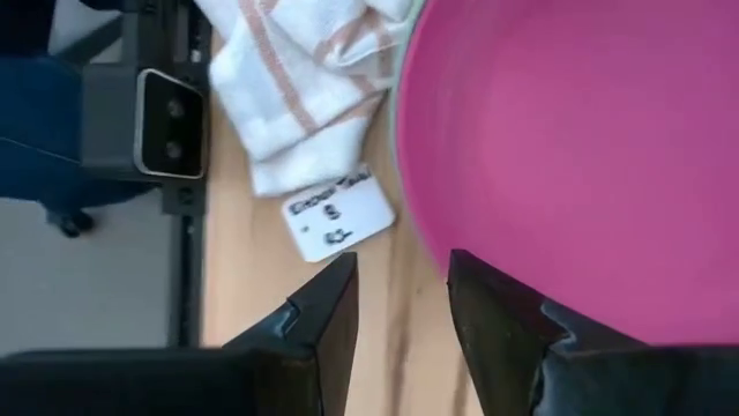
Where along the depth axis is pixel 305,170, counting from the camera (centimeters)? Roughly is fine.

18

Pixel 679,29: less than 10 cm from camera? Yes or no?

no

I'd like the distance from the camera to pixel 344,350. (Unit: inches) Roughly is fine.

3

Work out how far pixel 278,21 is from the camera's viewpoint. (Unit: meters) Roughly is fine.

0.17

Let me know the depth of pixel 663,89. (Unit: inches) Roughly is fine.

6

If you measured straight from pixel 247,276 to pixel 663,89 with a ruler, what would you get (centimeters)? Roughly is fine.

22

